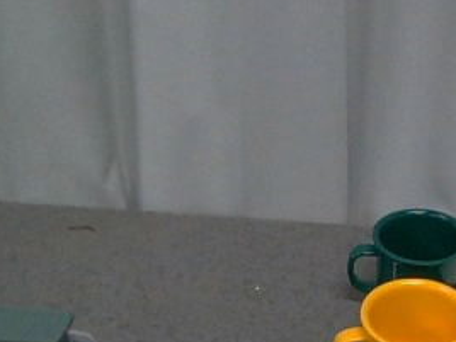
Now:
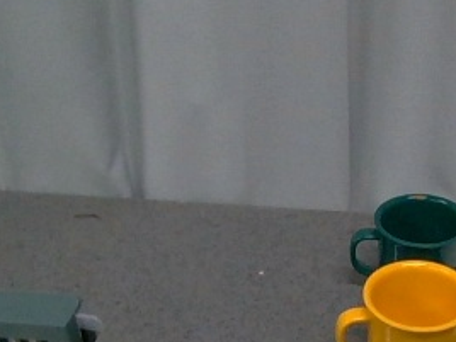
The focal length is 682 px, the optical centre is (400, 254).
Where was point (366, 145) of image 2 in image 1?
[365, 157]
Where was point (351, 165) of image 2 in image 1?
[350, 178]
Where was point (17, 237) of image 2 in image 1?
[10, 249]
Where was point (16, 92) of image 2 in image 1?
[9, 102]
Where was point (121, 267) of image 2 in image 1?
[115, 282]
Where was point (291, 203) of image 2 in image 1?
[289, 215]
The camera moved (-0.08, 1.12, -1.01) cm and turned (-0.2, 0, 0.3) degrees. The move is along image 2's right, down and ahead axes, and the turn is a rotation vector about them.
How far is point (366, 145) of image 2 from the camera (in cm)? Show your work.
Match in image 1: (365, 157)
Lens distortion: small
Corrected for the turn = (365, 157) rotated by (0.2, 0, -0.3) degrees = (364, 155)
Disparity in y = 155 - 145 = 10 px
Pixels from centre = 155 - 254 = -99 px
Depth = (focal length · move down - pixels from centre · move ahead) / disparity = (682 · 1.12 - (-99) · (-1.01)) / 10 = (763.84 - 99.99) / 10 = 663.85 / 10 = 66.4 cm
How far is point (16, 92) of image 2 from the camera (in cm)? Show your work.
Match in image 1: (9, 102)
Lens distortion: too large to triangulate
Estimated depth ≈ 61.4 cm
